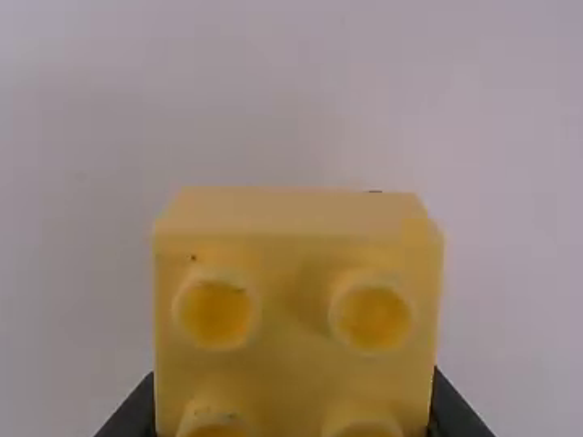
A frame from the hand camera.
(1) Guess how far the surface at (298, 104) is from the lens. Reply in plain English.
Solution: The surface at (298, 104) has a depth from the camera of 5 inches.
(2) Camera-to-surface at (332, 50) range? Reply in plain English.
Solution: Relative to the camera, the surface at (332, 50) sits at a depth of 5 inches.
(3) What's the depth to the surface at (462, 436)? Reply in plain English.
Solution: In this image, the depth of the surface at (462, 436) is roughly 3 inches.
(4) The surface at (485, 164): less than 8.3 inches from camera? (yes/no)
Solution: yes
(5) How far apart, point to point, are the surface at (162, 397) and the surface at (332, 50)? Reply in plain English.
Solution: Between the surface at (162, 397) and the surface at (332, 50), the distance is 3 inches.
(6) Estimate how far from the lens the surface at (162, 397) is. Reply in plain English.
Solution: In this image, the depth of the surface at (162, 397) is roughly 3 inches.
